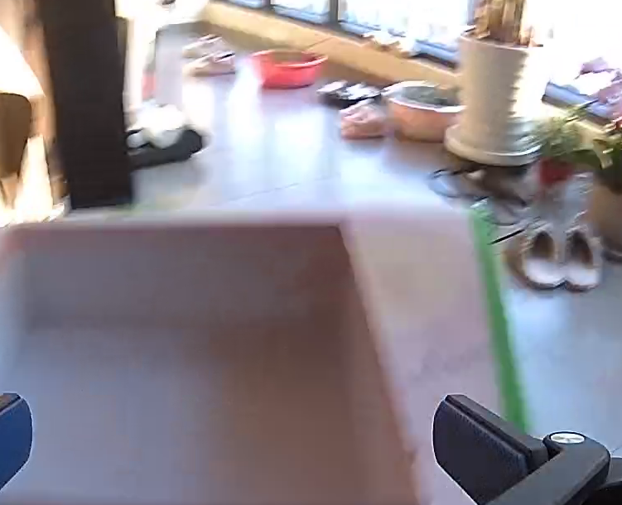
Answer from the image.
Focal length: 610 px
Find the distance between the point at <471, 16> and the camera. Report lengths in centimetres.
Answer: about 187 cm
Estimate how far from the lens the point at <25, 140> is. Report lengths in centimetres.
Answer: about 89 cm
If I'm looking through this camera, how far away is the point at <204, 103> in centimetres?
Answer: about 254 cm
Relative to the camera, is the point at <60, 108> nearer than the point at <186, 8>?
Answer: yes
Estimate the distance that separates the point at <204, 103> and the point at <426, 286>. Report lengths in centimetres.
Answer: about 231 cm
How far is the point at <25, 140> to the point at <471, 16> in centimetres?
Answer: about 150 cm
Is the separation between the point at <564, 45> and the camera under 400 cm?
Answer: yes
